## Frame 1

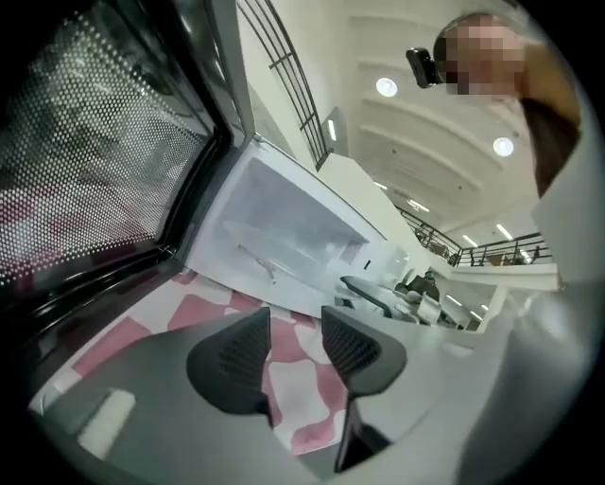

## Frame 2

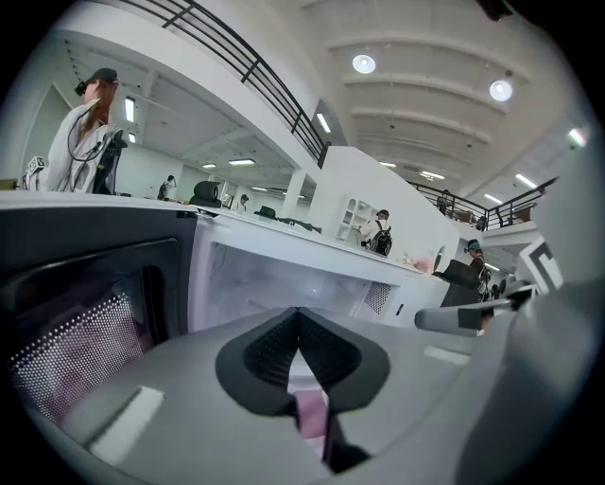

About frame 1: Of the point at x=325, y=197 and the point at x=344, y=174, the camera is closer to the point at x=325, y=197.
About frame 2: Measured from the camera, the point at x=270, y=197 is 393.8 cm away.
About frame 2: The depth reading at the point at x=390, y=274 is 19.6 cm.
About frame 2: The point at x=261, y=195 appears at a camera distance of 399.5 cm.
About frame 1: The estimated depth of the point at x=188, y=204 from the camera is 14.0 cm.
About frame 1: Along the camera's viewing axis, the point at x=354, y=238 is 31.9 cm out.
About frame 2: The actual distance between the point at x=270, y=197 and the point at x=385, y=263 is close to 407.8 cm.
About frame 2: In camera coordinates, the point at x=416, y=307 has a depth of 19.9 cm.
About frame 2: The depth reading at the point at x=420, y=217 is 250.8 cm.
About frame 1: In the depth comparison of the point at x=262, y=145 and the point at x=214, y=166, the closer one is the point at x=214, y=166.
